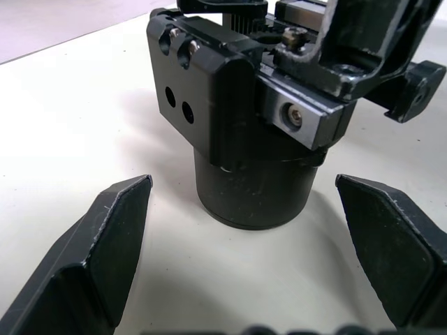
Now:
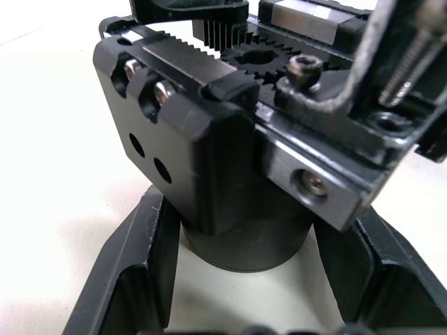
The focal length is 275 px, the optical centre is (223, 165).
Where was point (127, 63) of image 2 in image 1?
[171, 30]
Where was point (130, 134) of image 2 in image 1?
[167, 87]
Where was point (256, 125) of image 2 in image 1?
[258, 74]
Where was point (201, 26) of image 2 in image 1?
[229, 18]
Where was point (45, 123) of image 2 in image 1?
[93, 102]
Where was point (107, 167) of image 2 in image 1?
[142, 137]
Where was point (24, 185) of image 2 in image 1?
[74, 145]
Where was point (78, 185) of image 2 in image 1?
[117, 149]
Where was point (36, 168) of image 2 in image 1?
[85, 134]
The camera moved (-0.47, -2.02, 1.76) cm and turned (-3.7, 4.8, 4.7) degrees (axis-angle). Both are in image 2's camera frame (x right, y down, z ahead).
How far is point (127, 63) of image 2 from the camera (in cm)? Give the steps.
In image 1: (171, 30)
Lens distortion: small
Corrected for the turn = (171, 30) rotated by (3.7, -4.8, -4.7) degrees = (132, 10)
Parallax in y = 10 − 63 = -53 px
Pixels from centre = 10 − 165 = -155 px
Depth = (focal length × move down − pixels from centre × move ahead) / parallax = (275 × (-2.02) − (-155) × 1.76) / (-53) = (-555.5 − (-272.8)) / (-53) = -282.7 / (-53) = 5.3 cm
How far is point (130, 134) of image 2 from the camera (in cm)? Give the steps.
In image 1: (167, 87)
Lens distortion: small
Corrected for the turn = (167, 87) rotated by (3.7, -4.8, -4.7) degrees = (134, 72)
Parallax in y = 72 − 134 = -62 px
Pixels from centre = 72 − 165 = -93 px
Depth = (focal length × move down − pixels from centre × move ahead) / parallax = (275 × (-2.02) − (-93) × 1.76) / (-62) = (-555.5 − (-163.68)) / (-62) = -391.82 / (-62) = 6.3 cm
